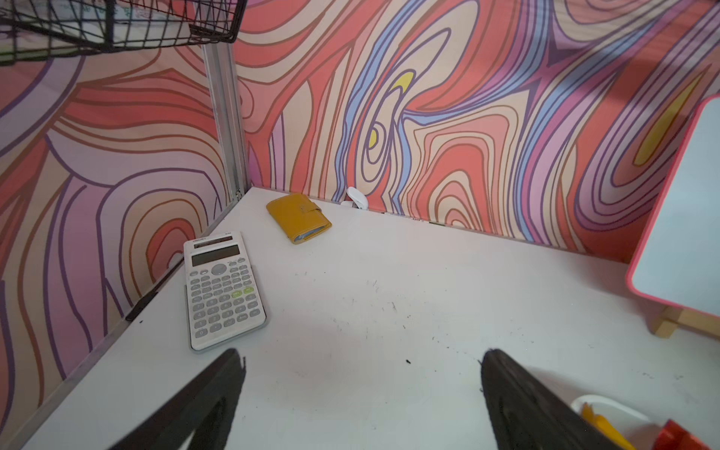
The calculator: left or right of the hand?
left
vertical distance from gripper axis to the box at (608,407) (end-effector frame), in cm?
23.0cm down
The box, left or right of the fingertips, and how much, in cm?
29.4cm right
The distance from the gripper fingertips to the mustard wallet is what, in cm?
38.2cm
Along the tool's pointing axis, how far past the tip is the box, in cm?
11.0cm
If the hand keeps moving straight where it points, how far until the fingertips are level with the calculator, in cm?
19.2cm
